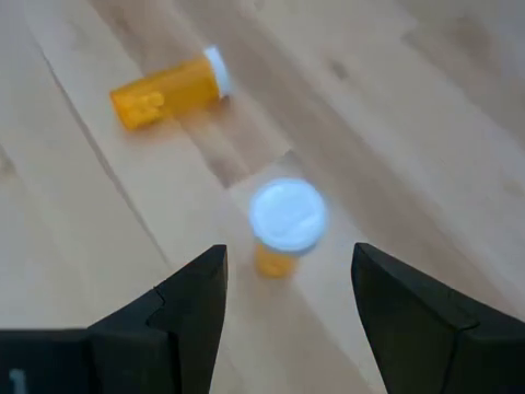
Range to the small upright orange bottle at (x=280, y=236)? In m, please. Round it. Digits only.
0.11
